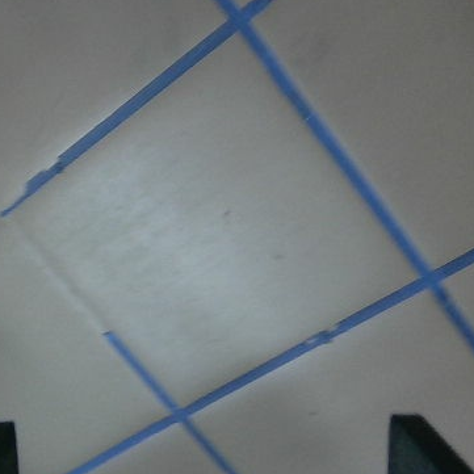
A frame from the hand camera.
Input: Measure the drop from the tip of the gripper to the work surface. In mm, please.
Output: 334 mm
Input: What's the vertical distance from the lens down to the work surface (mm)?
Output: 451 mm
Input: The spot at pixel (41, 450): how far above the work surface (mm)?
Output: 57 mm
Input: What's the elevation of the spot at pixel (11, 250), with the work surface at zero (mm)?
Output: 29 mm
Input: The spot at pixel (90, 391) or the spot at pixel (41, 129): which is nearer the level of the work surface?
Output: The spot at pixel (41, 129)
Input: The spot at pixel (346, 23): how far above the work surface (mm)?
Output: 0 mm
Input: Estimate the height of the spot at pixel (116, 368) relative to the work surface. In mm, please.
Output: 36 mm
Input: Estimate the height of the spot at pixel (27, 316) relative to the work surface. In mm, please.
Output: 33 mm
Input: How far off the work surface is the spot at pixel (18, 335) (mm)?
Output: 37 mm
